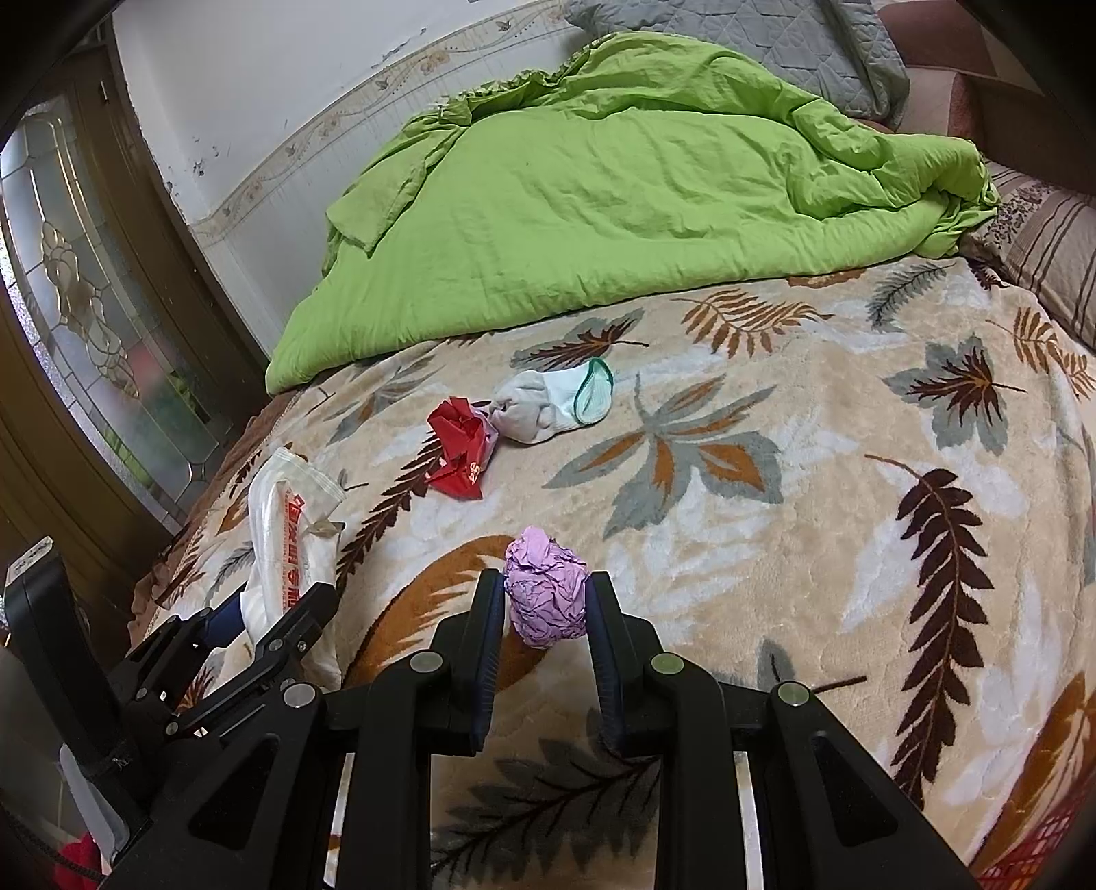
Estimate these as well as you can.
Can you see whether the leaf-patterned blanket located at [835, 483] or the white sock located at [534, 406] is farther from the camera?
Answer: The white sock
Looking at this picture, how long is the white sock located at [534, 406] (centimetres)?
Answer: Approx. 9.9 cm
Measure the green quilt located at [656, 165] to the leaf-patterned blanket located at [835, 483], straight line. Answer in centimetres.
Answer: Approx. 51.0 cm
